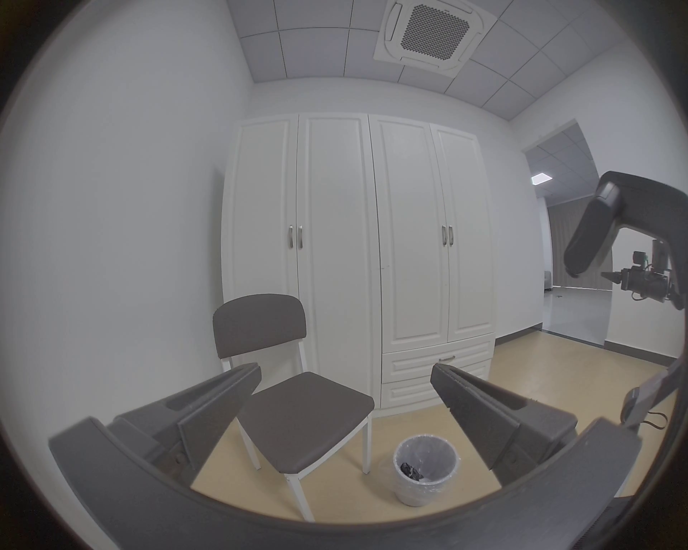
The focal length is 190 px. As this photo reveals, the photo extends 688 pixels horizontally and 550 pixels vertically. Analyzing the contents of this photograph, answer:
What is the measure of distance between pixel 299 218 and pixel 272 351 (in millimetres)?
673

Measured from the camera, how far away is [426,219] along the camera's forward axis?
91.8cm

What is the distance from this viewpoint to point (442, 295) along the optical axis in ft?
3.086

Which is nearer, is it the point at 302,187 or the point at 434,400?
the point at 302,187

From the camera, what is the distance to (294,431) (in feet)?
1.373

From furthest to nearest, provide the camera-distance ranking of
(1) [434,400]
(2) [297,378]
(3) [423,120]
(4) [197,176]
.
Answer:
(3) [423,120] > (1) [434,400] > (4) [197,176] > (2) [297,378]

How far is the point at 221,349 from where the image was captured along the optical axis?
528mm

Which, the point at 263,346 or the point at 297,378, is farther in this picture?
the point at 297,378

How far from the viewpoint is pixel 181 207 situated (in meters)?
0.739

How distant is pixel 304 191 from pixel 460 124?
205.6 centimetres

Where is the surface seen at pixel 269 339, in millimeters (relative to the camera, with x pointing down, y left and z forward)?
(244, 284, 670)

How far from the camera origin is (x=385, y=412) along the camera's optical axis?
37.09 inches

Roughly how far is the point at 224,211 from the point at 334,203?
1.846ft

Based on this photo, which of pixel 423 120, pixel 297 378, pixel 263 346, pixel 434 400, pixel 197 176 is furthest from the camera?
pixel 423 120

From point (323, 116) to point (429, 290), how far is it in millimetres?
1141

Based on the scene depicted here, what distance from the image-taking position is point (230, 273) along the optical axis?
84.1 cm

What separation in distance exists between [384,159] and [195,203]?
1.091 meters

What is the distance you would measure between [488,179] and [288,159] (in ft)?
6.452

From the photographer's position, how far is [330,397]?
587 mm

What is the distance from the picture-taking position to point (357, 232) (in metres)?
0.889

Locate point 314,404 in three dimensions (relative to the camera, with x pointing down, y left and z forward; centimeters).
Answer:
(43.3, 9.6, 54.9)

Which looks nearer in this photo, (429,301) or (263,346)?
(263,346)

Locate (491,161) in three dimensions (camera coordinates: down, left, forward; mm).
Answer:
(-1287, -1660, 1526)
